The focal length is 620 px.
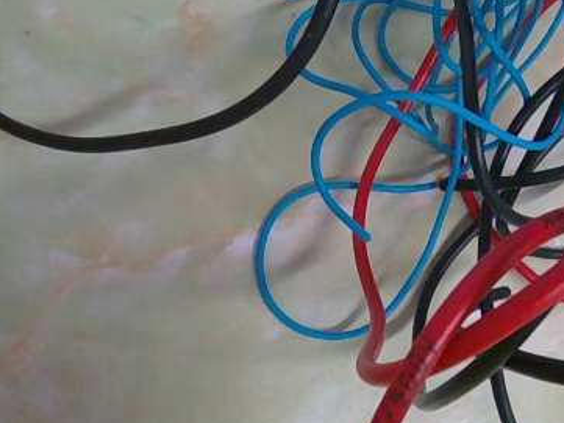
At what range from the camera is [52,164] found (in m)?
0.147

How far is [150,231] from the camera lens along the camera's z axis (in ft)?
0.487

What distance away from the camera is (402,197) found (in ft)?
0.549

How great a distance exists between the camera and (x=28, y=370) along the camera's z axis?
0.441 ft

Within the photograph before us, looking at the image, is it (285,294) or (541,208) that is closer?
(285,294)

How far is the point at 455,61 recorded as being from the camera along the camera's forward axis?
6.99 inches

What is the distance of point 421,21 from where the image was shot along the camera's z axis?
18.4 centimetres

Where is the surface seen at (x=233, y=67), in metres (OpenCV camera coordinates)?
(-0.012, -0.037, 0.165)

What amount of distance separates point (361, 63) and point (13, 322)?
110 mm

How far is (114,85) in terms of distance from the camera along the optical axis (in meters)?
0.155

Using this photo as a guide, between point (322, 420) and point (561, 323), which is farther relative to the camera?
point (561, 323)

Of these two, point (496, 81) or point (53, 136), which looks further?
point (496, 81)

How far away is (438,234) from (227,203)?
0.188 ft

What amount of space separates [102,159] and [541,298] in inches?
4.41

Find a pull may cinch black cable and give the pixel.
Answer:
(161,136)

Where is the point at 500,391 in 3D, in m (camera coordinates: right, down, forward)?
(0.057, 0.046, 0.151)

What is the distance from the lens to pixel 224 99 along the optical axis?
16.1 cm
